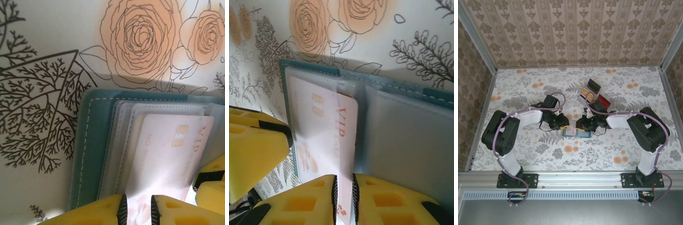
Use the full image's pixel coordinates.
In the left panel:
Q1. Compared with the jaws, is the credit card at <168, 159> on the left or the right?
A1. That's right.

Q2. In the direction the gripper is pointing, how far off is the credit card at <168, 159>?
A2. 1.8 centimeters from the fingertips.

